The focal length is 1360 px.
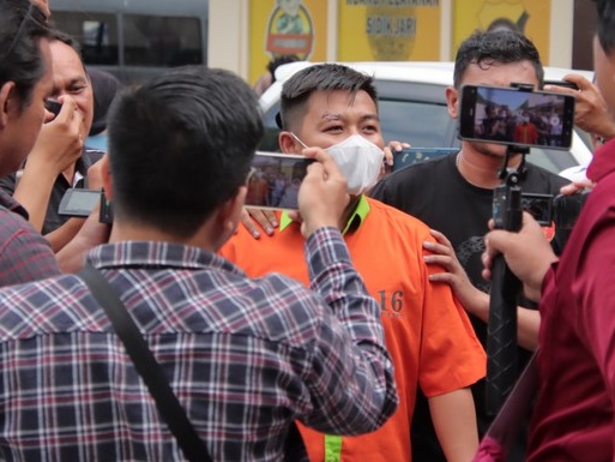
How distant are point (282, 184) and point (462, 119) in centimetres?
36

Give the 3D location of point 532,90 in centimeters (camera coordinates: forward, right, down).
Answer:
(248, 41, -26)

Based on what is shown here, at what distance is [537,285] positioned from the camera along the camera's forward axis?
2.32m

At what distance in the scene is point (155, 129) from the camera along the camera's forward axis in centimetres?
208

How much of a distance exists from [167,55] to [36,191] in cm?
1949

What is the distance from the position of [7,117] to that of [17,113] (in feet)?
0.07

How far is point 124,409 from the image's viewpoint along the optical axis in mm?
1998

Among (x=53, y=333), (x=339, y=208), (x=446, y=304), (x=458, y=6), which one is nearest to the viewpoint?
(x=53, y=333)

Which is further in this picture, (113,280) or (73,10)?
(73,10)

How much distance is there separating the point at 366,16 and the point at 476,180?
10.0m

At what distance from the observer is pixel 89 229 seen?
115 inches

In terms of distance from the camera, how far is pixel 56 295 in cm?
203

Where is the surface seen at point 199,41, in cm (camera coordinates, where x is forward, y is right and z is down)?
(2266, -180, -315)

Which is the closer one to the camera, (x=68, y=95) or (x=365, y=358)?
(x=365, y=358)

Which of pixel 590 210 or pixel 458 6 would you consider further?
pixel 458 6

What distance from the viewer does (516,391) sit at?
89.3 inches

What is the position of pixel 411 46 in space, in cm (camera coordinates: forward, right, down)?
(1338, 103, -182)

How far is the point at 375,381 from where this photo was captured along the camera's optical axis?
87.0 inches

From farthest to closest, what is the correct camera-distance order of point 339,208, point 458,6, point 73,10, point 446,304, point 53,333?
point 73,10 > point 458,6 > point 446,304 > point 339,208 > point 53,333

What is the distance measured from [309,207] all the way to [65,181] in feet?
5.32

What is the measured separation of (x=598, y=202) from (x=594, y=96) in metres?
1.49

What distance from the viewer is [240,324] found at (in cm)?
202

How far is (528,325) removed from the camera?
3157mm
